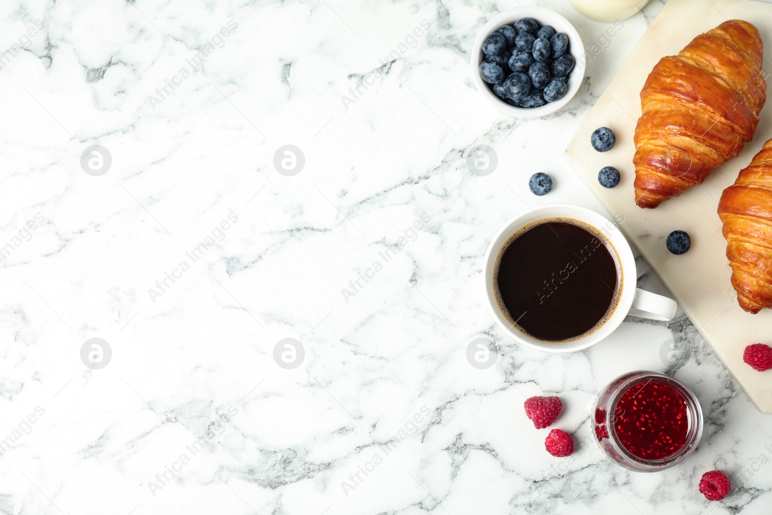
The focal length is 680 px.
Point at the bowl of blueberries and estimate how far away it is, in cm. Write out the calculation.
Position in the image: (528, 62)
Opposite edges: (472, 61), (583, 62)
Span in the image = √((583 − 472)² + (62 − 61)²) = 111 px
Actual span ≈ 6.8 cm
Depth = focal length × actual span / span in the image = 680 × 6.8 / 111 = 41.7 cm
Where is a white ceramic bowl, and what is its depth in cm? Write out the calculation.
Position in the image: (543, 20)
Opposite edges: (495, 106), (562, 16)
Span in the image = √((562 − 495)² + (106 − 16)²) = 112 px
Actual span ≈ 6.9 cm
Depth = focal length × actual span / span in the image = 680 × 6.9 / 112 = 41.9 cm
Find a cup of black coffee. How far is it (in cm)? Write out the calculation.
Position in the image: (564, 279)
Opposite edges: (486, 259), (675, 306)
Span in the image = √((675 − 486)² + (306 − 259)²) = 195 px
Actual span ≈ 11.7 cm
Depth = focal length × actual span / span in the image = 680 × 11.7 / 195 = 40.8 cm
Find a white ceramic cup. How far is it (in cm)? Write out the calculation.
Position in the image: (625, 273)
Opposite edges: (488, 248), (675, 309)
Span in the image = √((675 − 488)² + (309 − 248)²) = 197 px
Actual span ≈ 11.3 cm
Depth = focal length × actual span / span in the image = 680 × 11.3 / 197 = 39.0 cm
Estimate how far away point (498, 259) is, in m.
0.41
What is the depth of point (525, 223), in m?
0.40
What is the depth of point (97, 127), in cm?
46.5
